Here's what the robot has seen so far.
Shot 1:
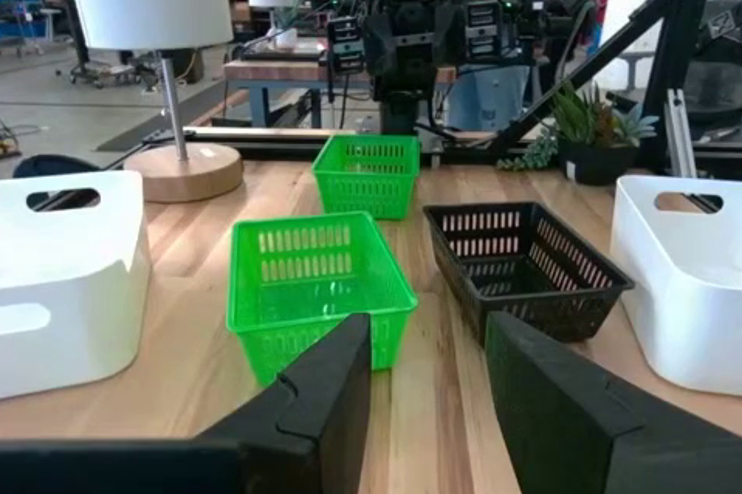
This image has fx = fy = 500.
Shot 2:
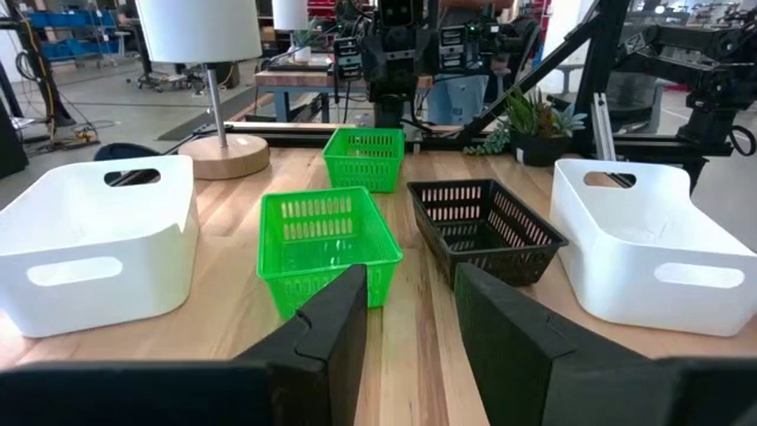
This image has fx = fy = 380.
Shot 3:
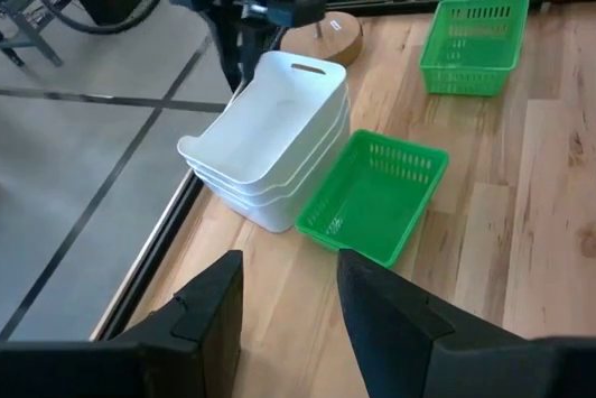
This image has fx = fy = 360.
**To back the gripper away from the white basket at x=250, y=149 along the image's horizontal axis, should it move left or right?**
right

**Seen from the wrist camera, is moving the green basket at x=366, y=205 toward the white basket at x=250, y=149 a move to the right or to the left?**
left

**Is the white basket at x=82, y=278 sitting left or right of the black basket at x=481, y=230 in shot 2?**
left

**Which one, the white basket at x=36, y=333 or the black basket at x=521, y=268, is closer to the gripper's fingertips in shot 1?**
white basket

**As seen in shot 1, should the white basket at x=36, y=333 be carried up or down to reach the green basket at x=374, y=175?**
up

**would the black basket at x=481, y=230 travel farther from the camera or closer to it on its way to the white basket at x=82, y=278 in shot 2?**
closer

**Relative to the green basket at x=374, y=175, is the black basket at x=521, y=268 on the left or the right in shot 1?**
right

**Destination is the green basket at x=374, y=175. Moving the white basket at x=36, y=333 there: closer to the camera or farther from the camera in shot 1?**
farther

